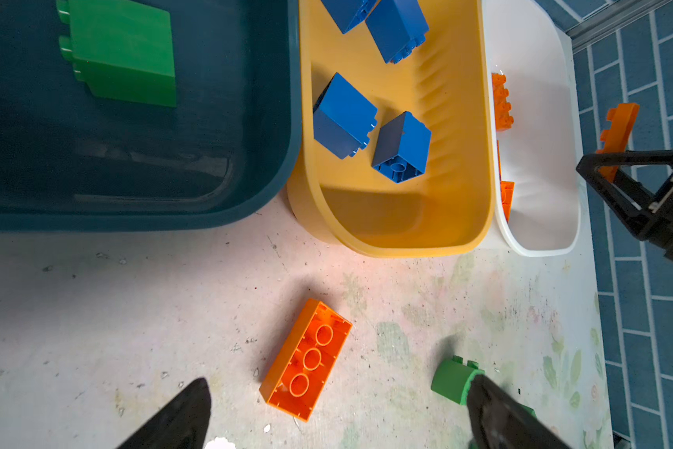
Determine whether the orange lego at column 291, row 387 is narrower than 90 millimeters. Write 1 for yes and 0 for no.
1

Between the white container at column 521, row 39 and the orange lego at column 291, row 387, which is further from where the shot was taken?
the white container

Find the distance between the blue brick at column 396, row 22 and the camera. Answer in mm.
approx. 220 millimeters

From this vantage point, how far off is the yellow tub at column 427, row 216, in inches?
approx. 9.7 inches

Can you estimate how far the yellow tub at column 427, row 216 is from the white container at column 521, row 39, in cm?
approx. 23.4 centimeters

